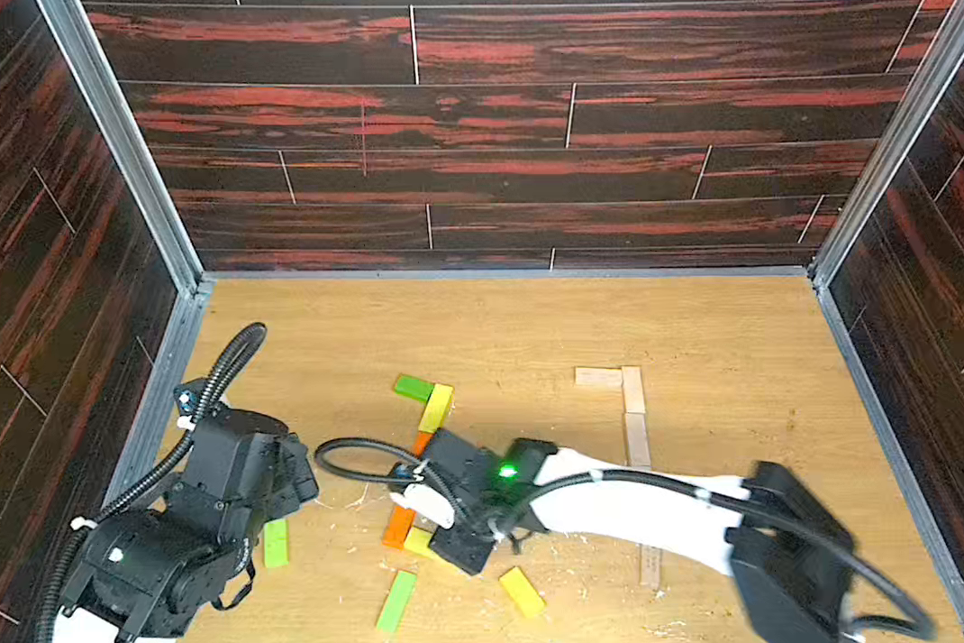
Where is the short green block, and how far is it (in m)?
(409, 386), 1.068 m
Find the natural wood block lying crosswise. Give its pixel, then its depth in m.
(585, 377), 1.063 m
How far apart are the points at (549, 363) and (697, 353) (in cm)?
25.1
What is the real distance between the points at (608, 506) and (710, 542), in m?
0.088
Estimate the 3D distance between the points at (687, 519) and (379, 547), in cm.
51.4
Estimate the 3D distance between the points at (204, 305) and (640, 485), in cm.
93.3
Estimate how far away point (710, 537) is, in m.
0.480
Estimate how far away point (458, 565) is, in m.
0.749
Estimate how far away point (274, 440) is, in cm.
50.7
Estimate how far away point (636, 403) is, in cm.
103.2
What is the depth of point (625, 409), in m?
1.018
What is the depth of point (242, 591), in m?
0.552
